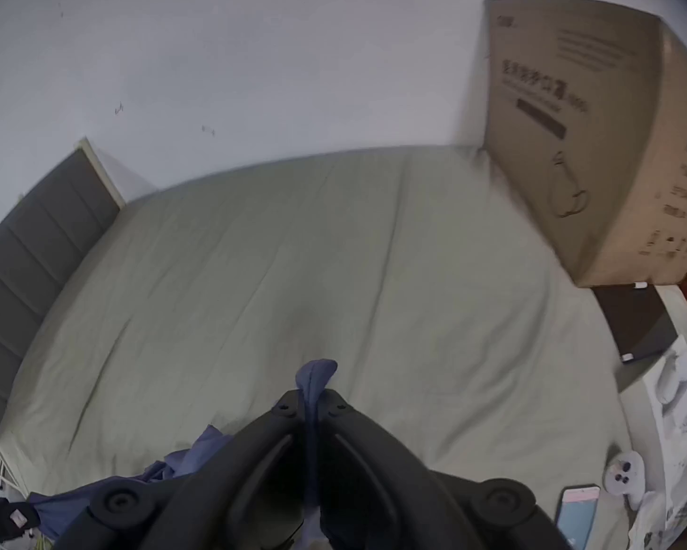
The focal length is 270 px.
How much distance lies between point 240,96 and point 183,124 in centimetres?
24.3

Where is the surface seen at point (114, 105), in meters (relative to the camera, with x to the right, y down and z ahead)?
(-0.815, -0.652, 0.605)

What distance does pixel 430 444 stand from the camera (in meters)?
0.273

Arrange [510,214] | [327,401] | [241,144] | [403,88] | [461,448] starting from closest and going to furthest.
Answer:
[327,401] → [461,448] → [510,214] → [403,88] → [241,144]

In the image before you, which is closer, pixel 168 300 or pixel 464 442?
pixel 464 442

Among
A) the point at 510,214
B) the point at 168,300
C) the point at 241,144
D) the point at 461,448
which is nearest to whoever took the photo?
the point at 461,448

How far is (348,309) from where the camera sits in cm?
41.3

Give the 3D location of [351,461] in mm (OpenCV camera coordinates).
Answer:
(4, 54, 66)

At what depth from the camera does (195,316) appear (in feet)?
1.433

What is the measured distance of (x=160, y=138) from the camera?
74.8 cm

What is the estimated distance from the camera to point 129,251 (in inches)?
24.81

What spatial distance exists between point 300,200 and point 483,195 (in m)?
0.449

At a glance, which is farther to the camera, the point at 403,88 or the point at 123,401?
the point at 403,88

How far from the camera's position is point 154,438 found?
286mm

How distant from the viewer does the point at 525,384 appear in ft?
0.987

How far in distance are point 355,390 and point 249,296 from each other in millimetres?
249

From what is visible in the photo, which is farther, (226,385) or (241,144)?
(241,144)

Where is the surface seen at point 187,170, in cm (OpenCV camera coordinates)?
(-58.8, -41.2, 86.4)

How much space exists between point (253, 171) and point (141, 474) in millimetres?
856

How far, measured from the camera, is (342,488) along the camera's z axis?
6.9cm

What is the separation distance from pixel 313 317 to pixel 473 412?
0.268 meters

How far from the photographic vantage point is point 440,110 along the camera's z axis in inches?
27.79

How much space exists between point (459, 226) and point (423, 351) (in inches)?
11.26
